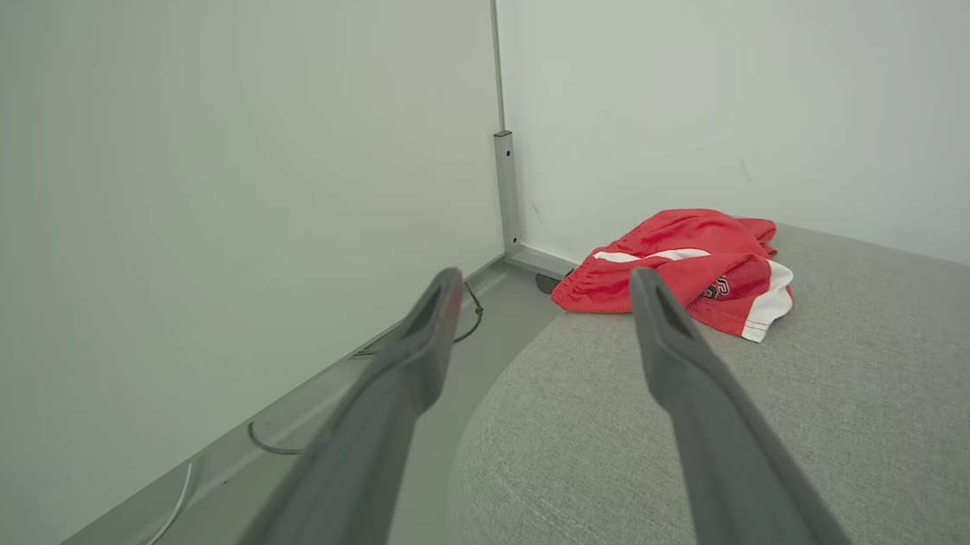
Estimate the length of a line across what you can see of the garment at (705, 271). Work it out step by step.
True span ≈ 19.1 cm
Edge pixels: (592, 252), (789, 285)
Span in pixels = √((789 − 592)² + (285 − 252)²) = 200 px
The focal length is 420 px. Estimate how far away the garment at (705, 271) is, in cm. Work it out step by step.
Distance = focal length × true span / span in pixels = 420 × 19.1 / 200 = 40.1 cm
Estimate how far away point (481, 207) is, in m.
0.919
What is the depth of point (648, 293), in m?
0.092
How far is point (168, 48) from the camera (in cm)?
43.2
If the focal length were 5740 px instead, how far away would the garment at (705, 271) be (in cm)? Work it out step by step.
Distance = focal length × true span / span in pixels = 5740 × 19.1 / 200 = 548.2 cm
